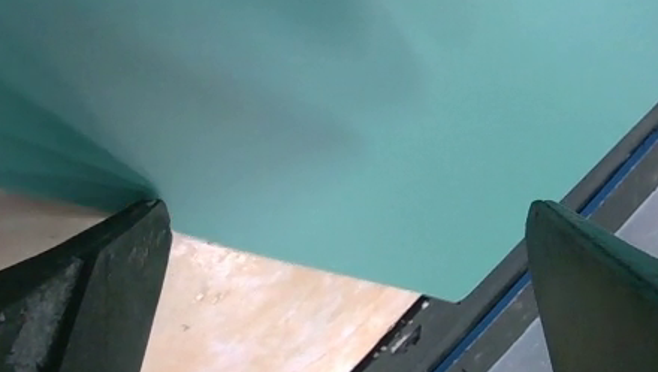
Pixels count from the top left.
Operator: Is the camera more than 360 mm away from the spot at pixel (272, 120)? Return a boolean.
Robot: False
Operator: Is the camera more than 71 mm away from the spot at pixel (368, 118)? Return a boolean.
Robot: True
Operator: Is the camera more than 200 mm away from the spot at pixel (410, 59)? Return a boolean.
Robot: False
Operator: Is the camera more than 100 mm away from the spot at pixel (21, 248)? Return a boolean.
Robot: True
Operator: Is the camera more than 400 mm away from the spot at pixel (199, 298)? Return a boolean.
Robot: False
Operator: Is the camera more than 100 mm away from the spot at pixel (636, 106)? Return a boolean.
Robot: True
